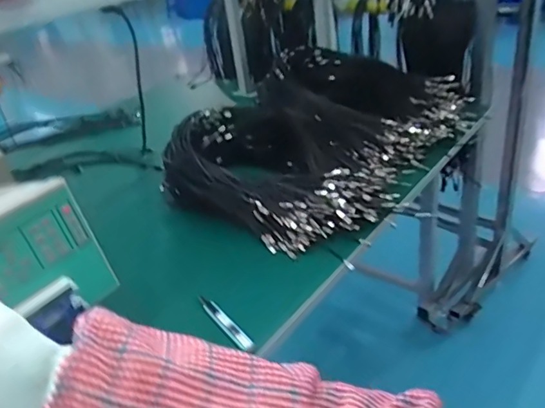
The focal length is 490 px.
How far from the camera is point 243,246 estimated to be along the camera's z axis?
89.4cm

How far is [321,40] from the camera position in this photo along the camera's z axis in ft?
4.18

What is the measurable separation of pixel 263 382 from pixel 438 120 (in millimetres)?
921

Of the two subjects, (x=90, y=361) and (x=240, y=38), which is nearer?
(x=90, y=361)

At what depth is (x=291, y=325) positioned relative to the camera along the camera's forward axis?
35.14 inches

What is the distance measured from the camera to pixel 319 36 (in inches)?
50.50

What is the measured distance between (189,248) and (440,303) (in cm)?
92.8

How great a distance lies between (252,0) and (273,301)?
1.07m

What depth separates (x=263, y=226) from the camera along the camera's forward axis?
2.896ft

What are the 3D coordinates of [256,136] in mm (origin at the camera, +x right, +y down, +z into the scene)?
(-37, -151, 1092)

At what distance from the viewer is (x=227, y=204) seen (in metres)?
0.91

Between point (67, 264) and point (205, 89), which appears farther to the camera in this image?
point (205, 89)

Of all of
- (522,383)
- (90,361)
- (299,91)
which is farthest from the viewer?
(522,383)

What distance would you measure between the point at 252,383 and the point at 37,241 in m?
0.42

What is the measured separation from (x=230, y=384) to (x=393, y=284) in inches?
54.37

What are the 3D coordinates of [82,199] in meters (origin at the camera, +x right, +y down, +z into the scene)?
(-0.447, -0.011, 1.140)

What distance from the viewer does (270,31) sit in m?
1.64

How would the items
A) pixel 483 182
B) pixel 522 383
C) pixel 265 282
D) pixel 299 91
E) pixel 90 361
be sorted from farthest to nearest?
pixel 522 383 → pixel 483 182 → pixel 299 91 → pixel 265 282 → pixel 90 361

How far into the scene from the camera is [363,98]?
4.114ft

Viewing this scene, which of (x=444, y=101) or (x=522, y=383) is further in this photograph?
(x=522, y=383)

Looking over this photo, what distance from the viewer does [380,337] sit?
1.58m

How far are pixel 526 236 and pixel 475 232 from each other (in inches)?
7.40

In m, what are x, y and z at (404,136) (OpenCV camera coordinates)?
(0.279, -0.143, 1.030)
